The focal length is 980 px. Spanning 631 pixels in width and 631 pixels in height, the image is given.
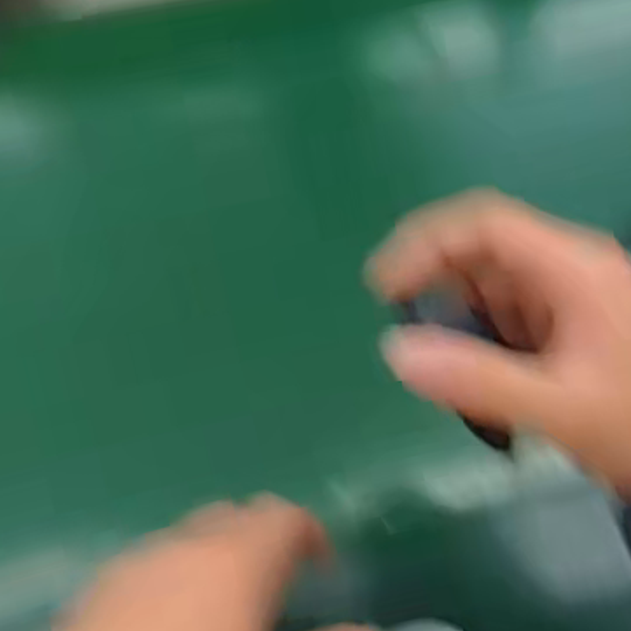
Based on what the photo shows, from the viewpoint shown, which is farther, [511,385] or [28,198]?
[28,198]

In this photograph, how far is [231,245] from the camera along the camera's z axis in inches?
34.61

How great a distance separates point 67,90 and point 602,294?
61.2 cm

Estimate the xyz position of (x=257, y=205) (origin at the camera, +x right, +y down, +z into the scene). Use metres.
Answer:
(-0.051, -0.097, 0.875)

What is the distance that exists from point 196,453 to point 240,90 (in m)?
0.320

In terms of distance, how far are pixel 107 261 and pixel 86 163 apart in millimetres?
84

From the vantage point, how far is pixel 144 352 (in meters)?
0.877

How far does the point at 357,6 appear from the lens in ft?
2.686

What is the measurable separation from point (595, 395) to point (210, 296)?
59.2 centimetres

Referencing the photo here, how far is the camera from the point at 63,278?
85.3 centimetres

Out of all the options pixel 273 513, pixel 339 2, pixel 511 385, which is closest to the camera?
pixel 511 385

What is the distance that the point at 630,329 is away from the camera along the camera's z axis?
31.8cm

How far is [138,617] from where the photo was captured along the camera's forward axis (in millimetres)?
308

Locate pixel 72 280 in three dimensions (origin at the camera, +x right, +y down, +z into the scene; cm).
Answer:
(-20.8, -3.0, 85.5)

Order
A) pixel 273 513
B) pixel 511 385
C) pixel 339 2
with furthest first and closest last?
pixel 339 2
pixel 273 513
pixel 511 385

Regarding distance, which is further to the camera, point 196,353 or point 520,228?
point 196,353

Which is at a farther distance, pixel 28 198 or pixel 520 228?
pixel 28 198

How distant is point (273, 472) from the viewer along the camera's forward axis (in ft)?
2.910

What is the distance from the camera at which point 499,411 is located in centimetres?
32.7

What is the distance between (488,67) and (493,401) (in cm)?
62.4

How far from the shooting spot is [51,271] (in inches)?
33.41

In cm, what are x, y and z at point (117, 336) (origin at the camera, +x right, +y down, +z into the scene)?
(-17.3, 1.9, 87.0)

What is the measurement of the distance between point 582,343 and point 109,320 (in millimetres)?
608
